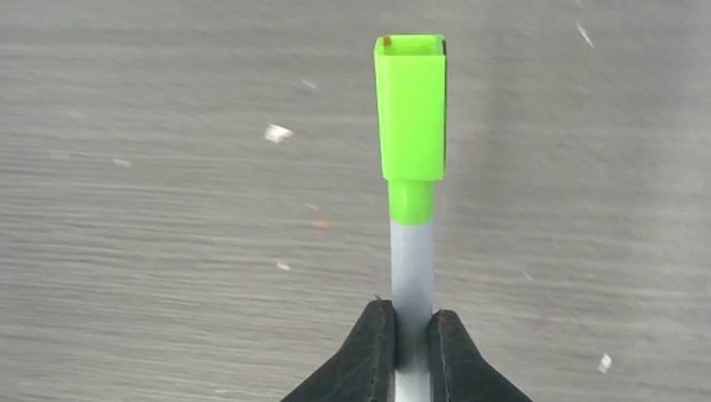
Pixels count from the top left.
The spot at pixel (668, 87) lies at roughly 24.1 cm from the camera.
Measured from the camera, the farther of the spot at pixel (470, 159) and the spot at pixel (91, 31) is the spot at pixel (91, 31).
The depth at the spot at pixel (437, 232) is 27.4 cm.
